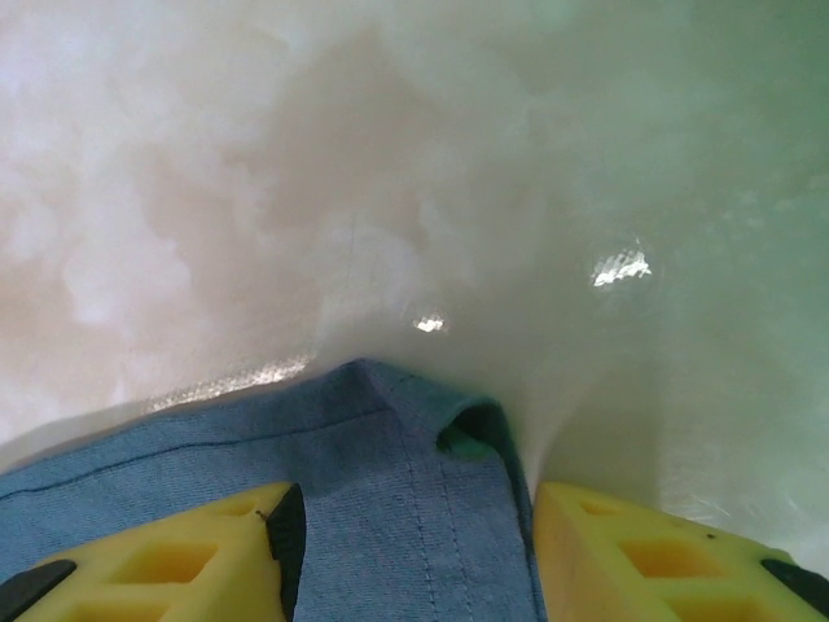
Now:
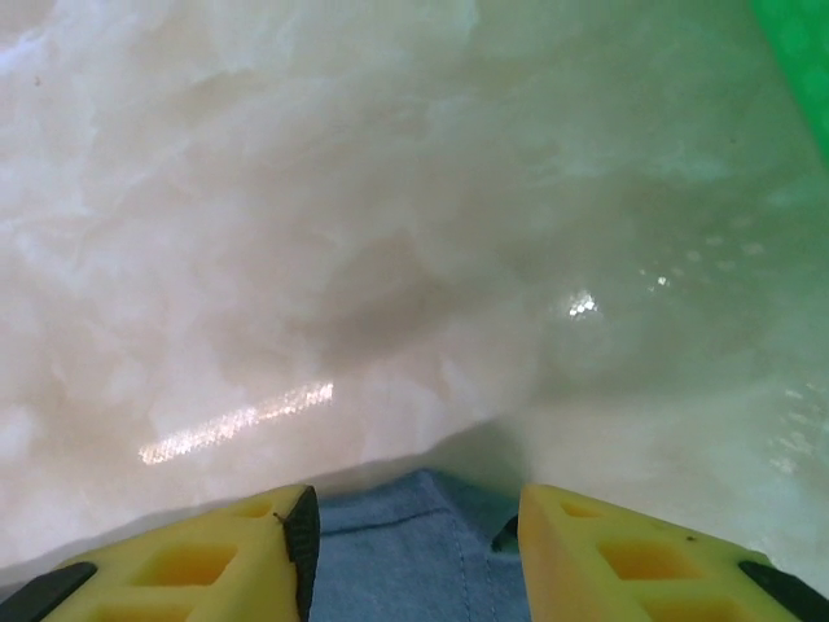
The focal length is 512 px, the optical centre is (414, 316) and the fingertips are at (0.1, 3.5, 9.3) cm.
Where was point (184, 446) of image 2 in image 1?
[105, 312]
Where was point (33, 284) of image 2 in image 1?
out of view
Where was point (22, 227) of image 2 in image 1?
out of view
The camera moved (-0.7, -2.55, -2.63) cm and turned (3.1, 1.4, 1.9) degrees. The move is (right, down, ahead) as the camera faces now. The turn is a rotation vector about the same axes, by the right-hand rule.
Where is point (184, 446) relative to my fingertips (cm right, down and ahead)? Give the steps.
Match in image 1: (105, 312)
Lens distortion: small
With the camera's turn undone = (105, 312) rotated by (-3.1, -1.4, -1.9) degrees = (88, 351)
Disparity in x = 88 - 184 = -96 px
Pixels from centre = 88 - 414 = -326 px
Depth = (focal length · move right - pixels from centre · move ahead) / disparity = (512 · (-0.7) - (-326) · (-2.63)) / (-96) = (-358.4 - 857.38) / (-96) = -1215.78 / (-96) = 12.7 cm
Right of the camera = (x - centre x) · depth / focal length = (184 - 414) · 12.7 / 512 = -5.7 cm
Down from the camera = (y - centre y) · depth / focal length = (446 - 316) · 12.7 / 512 = 3.2 cm
From the fingertips = (right, down, depth) - fingertips = (-5.7, 3.2, 12.7) - (0.1, 3.5, 9.3) = (-5.8, -0.3, 3.4) cm
Would the fingertips close on that exact spot? no
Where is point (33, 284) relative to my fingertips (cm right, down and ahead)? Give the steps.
Match in image 1: out of view, so can't triangulate
Depth by eye ≈ 12.7 cm
Right of the camera = (x - centre x) · depth / focal length = (33 - 414) · 12.7 / 512 = -9.5 cm
Down from the camera = (y - centre y) · depth / focal length = (284 - 316) · 12.7 / 512 = -0.8 cm
From the fingertips = (right, down, depth) - fingertips = (-9.5, -0.8, 12.7) - (0.1, 3.5, 9.3) = (-9.6, -4.3, 3.4) cm
Would the fingertips close on that exact spot? no
